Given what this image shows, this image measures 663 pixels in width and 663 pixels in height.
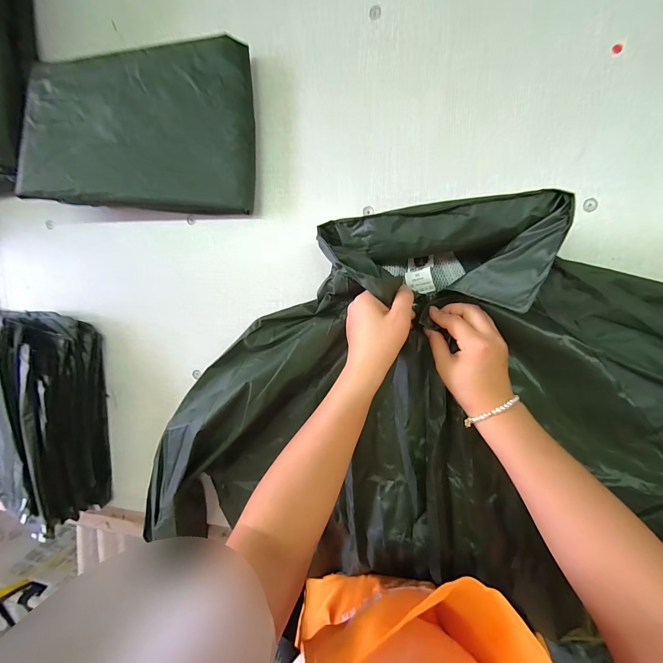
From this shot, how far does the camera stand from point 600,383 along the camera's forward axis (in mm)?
311

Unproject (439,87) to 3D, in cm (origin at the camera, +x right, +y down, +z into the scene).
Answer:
(12.8, -28.6, 35.2)

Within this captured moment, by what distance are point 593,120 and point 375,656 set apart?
0.530m

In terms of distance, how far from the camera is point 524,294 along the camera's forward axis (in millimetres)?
273

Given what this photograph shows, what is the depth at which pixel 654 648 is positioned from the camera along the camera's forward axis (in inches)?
7.68

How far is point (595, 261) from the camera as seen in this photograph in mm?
325

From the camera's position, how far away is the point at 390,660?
0.202 m

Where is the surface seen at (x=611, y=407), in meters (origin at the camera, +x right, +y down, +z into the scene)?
(0.304, 0.083, 0.315)

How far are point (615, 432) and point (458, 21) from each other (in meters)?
0.497

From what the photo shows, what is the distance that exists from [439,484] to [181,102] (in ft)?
1.855

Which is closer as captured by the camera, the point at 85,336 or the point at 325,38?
the point at 325,38

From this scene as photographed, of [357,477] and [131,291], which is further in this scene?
[131,291]

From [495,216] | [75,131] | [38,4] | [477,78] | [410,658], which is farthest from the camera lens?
[38,4]

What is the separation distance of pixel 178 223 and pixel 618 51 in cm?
53.9

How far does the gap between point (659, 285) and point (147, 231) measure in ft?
2.069

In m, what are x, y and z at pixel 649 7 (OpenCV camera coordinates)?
(0.324, -0.329, 0.302)

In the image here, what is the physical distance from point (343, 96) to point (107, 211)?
36.4 cm

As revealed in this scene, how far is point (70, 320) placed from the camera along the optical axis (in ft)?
1.474

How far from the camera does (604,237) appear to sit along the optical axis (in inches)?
12.70

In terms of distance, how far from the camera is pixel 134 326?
47.3 centimetres

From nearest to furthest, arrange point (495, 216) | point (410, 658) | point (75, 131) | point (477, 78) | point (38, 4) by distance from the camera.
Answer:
point (410, 658)
point (495, 216)
point (477, 78)
point (75, 131)
point (38, 4)

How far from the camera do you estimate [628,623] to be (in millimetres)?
208

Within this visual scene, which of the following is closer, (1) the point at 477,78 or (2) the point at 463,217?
(2) the point at 463,217
